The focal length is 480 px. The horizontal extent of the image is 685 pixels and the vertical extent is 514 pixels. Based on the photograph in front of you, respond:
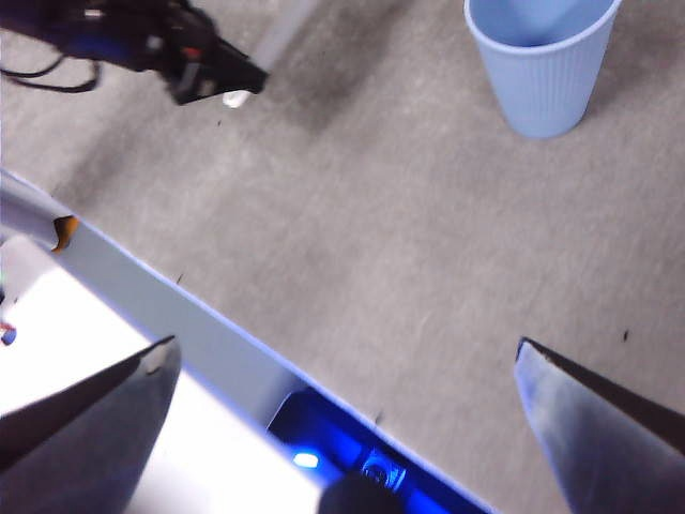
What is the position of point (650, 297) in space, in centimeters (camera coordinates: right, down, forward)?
(18.0, 2.5, 29.2)

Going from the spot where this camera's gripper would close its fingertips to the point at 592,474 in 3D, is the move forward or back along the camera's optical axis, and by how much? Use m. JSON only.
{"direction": "back", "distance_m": 0.034}

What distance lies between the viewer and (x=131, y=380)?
0.102m

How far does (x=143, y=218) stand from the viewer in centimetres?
46.7

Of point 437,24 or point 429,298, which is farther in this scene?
point 437,24

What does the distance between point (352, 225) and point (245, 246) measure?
0.321ft

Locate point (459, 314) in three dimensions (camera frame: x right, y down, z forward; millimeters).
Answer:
(74, 40, 330)

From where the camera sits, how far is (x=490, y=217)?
34.3 cm

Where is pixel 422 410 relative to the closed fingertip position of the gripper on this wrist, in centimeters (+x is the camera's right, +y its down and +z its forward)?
(4.7, 7.7, 18.5)

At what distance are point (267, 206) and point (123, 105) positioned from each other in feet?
0.799

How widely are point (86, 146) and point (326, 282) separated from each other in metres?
0.346

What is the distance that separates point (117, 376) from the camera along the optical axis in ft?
0.336

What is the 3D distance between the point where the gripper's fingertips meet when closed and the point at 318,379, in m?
0.228

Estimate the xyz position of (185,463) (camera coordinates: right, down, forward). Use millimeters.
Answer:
(-126, 159, 371)

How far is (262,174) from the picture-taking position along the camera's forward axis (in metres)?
0.432

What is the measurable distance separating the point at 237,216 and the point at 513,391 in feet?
0.871

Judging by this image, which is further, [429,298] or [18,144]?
[18,144]

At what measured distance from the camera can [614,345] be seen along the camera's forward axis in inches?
11.44

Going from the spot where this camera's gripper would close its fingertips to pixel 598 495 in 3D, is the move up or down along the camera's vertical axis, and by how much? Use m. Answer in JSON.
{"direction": "down", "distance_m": 0.023}

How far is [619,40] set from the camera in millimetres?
350

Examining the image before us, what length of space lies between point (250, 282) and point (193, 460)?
0.143 m

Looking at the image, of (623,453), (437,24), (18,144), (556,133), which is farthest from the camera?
(18,144)

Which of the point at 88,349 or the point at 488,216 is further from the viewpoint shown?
the point at 88,349

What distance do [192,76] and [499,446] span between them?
318 mm

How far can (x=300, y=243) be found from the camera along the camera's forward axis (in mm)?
394

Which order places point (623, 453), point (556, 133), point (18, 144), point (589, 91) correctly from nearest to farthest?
point (623, 453) → point (589, 91) → point (556, 133) → point (18, 144)

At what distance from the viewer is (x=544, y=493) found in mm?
280
